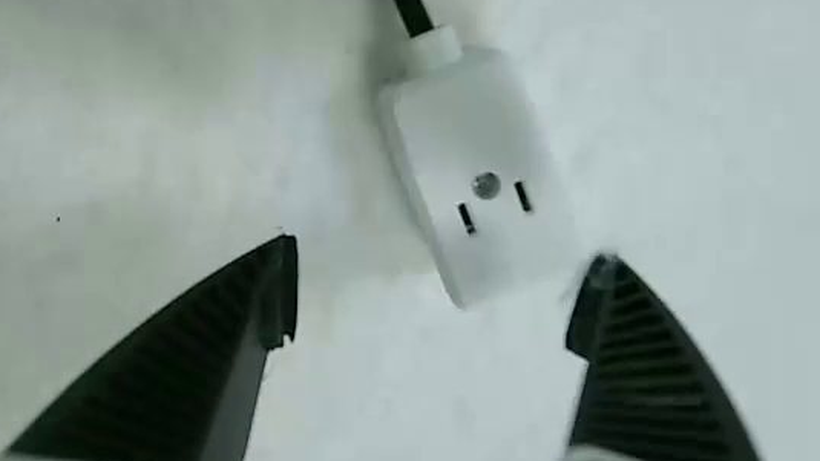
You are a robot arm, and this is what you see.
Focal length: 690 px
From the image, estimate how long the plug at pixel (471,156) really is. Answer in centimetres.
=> 5.5 centimeters.
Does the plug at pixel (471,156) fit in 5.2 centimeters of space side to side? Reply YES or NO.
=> YES.
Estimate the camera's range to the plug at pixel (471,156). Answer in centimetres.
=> 13.9 centimeters.
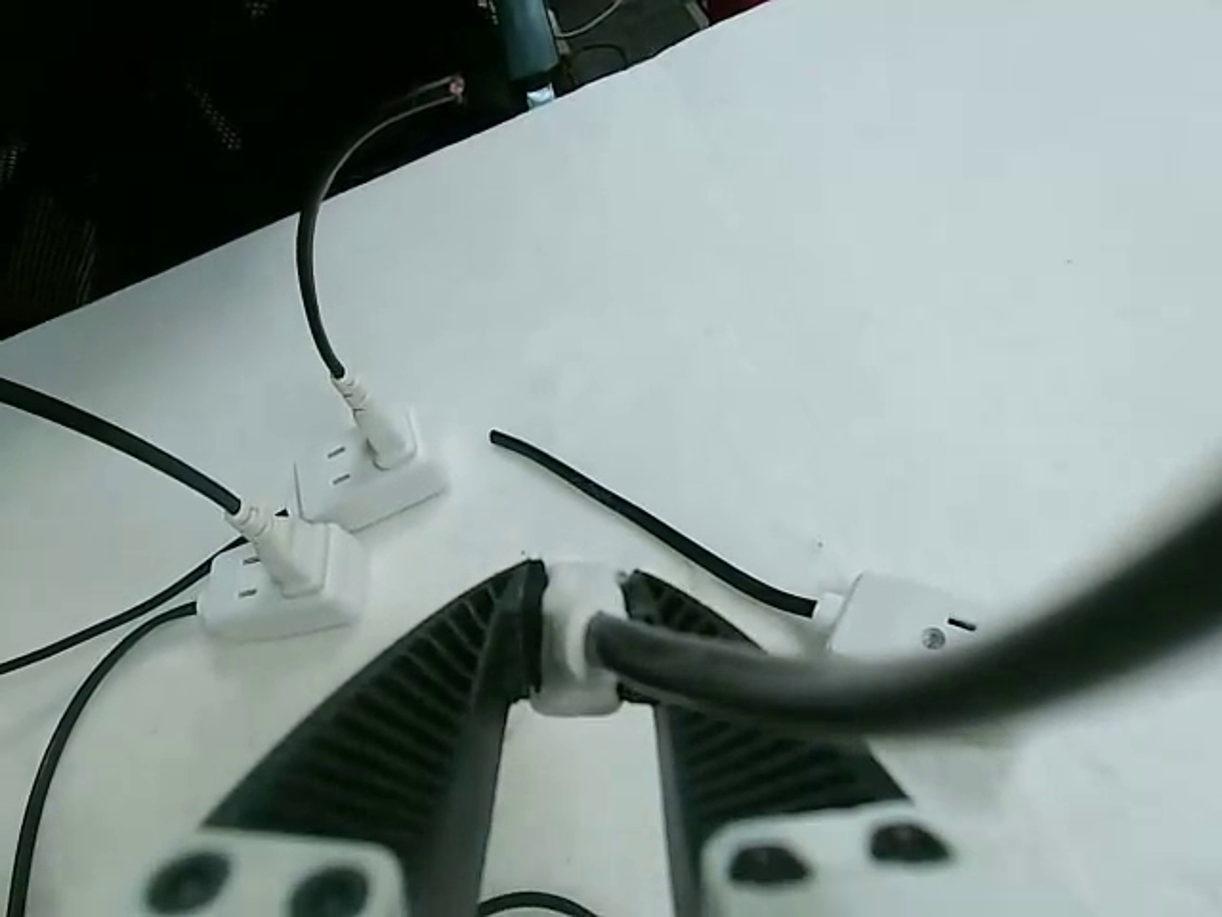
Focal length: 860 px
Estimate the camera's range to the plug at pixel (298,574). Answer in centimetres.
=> 26.2 centimeters.
